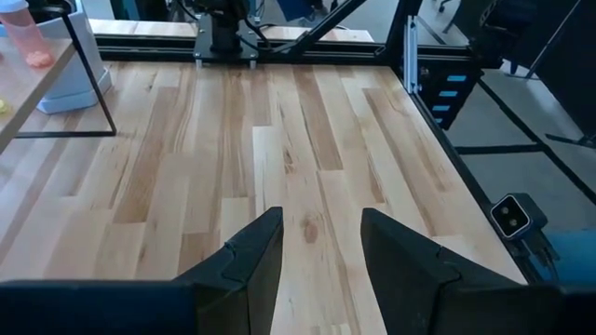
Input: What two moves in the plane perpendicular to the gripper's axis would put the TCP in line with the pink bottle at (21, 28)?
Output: It's 10.8 inches left and 3.3 inches up.
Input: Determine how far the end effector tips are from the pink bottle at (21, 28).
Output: About 14.1 inches from the pink bottle at (21, 28).
